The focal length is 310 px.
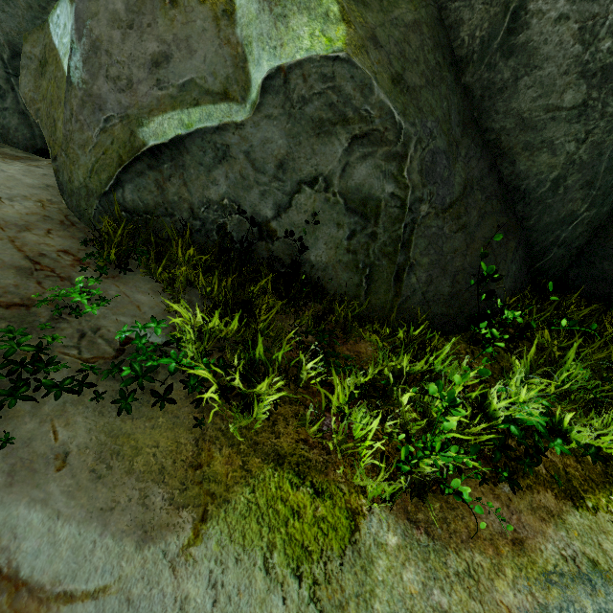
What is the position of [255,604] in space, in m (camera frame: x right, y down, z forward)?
(-0.26, 1.53, 1.57)

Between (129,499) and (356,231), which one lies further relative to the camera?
(356,231)

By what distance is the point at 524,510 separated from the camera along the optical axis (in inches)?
83.5

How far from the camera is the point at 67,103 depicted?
331 cm

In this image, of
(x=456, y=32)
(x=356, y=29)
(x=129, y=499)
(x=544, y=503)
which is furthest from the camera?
(x=456, y=32)

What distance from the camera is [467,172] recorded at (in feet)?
11.6

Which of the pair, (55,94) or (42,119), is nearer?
(55,94)

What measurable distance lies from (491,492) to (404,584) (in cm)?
92

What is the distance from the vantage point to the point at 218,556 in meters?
1.68

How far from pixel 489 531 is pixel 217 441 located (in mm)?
1888

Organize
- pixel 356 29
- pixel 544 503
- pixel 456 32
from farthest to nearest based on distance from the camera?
pixel 456 32, pixel 356 29, pixel 544 503

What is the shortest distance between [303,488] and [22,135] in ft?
20.4

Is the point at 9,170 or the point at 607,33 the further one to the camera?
the point at 9,170

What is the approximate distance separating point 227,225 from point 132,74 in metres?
1.72

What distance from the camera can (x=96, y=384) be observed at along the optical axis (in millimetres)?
2037

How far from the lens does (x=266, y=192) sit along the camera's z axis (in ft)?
11.0

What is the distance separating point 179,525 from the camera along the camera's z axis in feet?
5.65

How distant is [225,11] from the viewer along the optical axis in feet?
9.95

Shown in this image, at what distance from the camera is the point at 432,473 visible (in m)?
2.14

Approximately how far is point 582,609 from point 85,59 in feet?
19.4

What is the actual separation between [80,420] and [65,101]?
3449 millimetres

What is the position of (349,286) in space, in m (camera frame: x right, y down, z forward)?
(0.47, -0.22, 3.40)

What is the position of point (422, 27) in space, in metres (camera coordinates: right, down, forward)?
(1.22, -2.93, 3.22)
